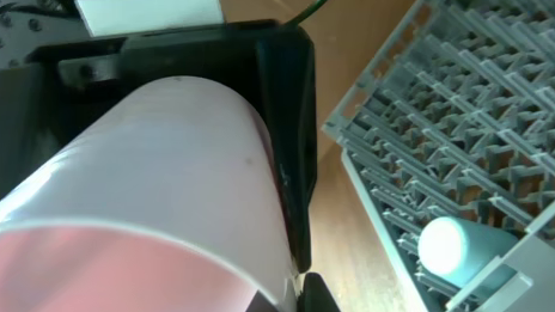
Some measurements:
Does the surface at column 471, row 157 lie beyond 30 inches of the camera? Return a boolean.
False
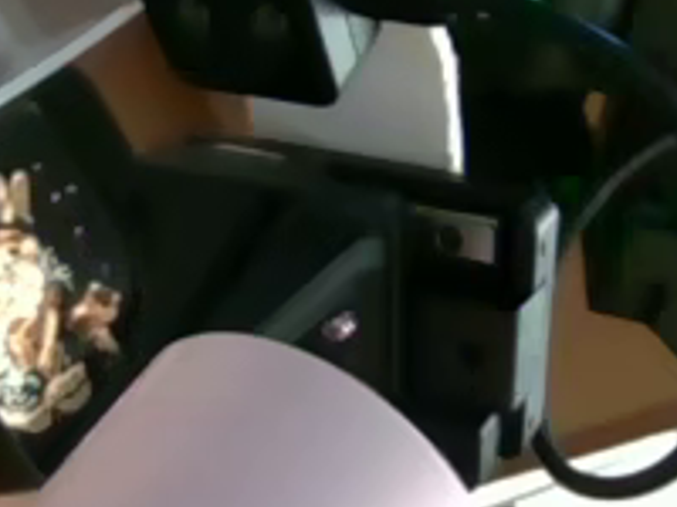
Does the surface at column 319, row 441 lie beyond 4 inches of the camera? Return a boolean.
True
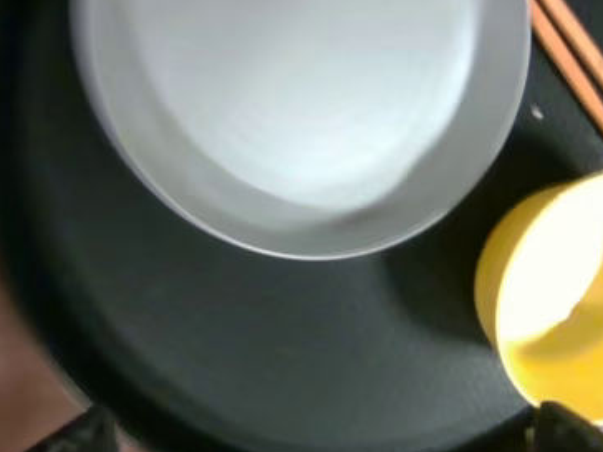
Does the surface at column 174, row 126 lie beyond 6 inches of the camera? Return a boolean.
True
